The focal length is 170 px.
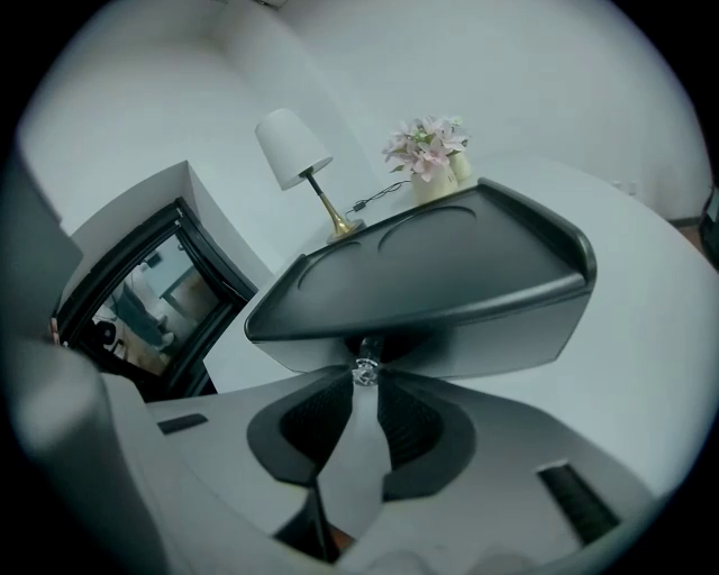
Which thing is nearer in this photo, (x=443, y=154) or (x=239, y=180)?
(x=443, y=154)

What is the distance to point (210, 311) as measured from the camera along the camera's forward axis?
1091 mm

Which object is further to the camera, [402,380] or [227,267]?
[227,267]

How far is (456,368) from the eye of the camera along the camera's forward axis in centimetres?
8.4

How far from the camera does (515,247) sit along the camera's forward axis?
0.210ft

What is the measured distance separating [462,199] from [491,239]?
7.3cm

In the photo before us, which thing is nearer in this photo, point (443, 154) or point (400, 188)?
point (443, 154)

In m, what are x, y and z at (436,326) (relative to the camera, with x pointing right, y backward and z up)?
(0.030, -0.064, -0.017)

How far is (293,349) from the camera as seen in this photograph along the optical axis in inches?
4.52

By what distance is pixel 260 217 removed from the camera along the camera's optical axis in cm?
62.5

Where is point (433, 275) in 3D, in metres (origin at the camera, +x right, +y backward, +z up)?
(0.037, -0.083, 0.005)

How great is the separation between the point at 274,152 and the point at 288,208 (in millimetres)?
485

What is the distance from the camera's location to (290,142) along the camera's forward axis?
0.285 meters

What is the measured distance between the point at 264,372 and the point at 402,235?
245 millimetres

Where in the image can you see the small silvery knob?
(365,370)

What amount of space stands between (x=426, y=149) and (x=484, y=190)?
0.748 feet

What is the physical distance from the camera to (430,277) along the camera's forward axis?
8.2 centimetres

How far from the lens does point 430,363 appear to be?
0.084 m
